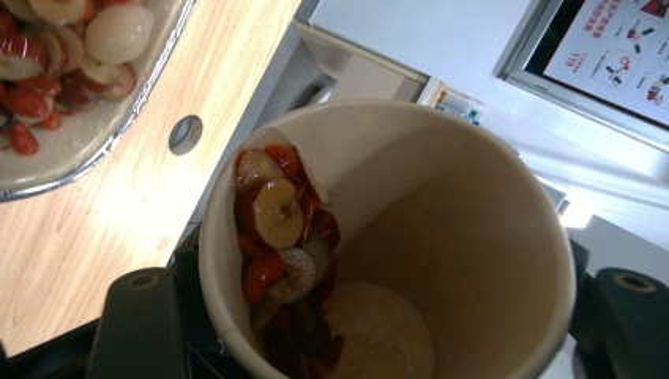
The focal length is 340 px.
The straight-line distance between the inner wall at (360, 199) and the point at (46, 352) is 9.5 centimetres.
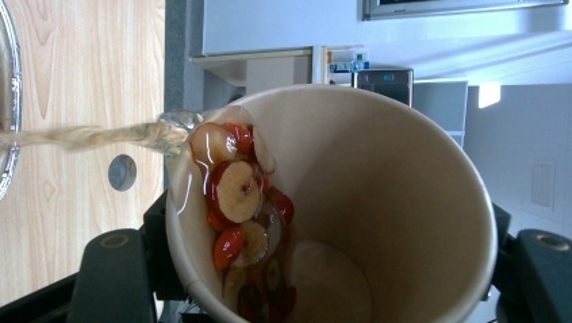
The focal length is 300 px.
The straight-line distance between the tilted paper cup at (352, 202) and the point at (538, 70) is 210.0 centimetres.
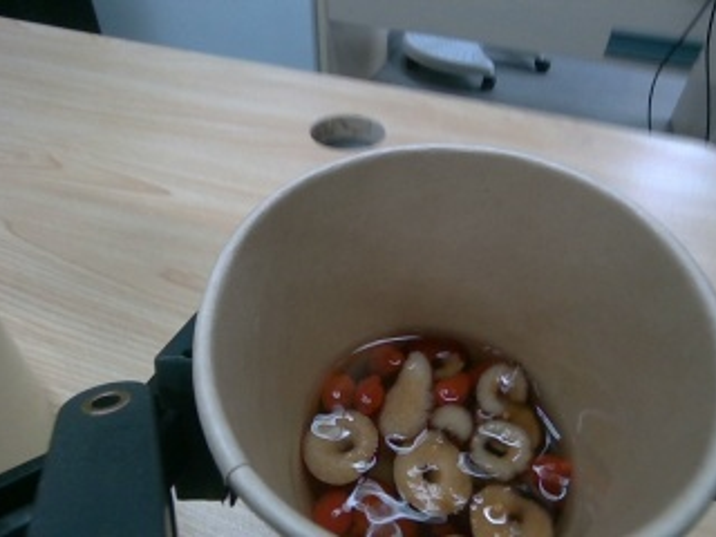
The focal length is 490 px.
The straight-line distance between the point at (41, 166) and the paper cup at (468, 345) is 27.2 centimetres.
